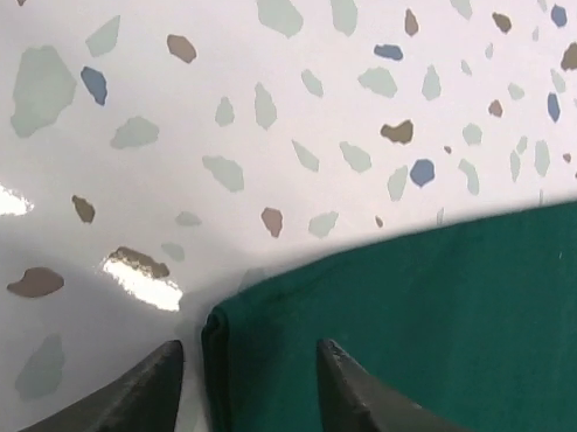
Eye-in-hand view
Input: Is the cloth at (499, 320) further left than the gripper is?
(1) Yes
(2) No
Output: (2) No
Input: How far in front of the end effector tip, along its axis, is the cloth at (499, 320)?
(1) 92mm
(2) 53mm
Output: (2) 53mm
